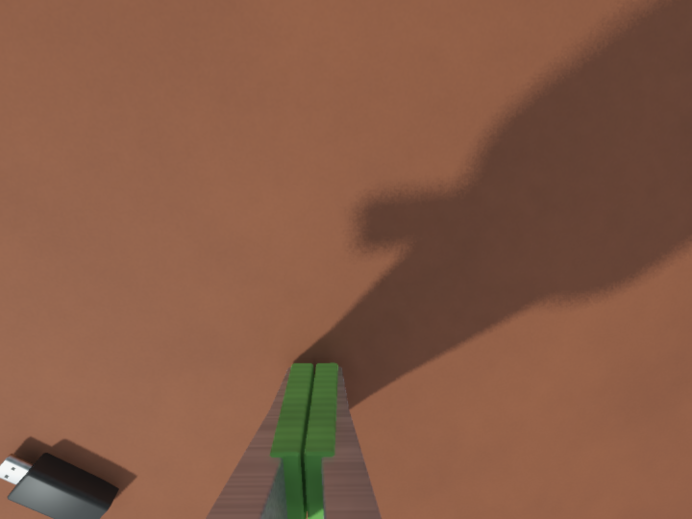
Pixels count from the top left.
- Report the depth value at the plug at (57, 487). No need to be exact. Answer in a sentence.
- The z-distance from the camera to the plug at (57, 487) is 0.11 metres.
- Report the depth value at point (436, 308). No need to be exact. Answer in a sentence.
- The z-distance from the camera to point (436, 308) is 0.11 metres.
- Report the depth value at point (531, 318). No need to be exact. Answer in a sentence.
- The z-distance from the camera to point (531, 318) is 0.11 metres.
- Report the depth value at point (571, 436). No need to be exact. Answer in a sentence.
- The z-distance from the camera to point (571, 436) is 0.13 metres.
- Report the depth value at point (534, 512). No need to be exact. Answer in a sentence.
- The z-distance from the camera to point (534, 512) is 0.15 metres.
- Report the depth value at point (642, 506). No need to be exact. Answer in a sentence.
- The z-distance from the camera to point (642, 506) is 0.15 metres.
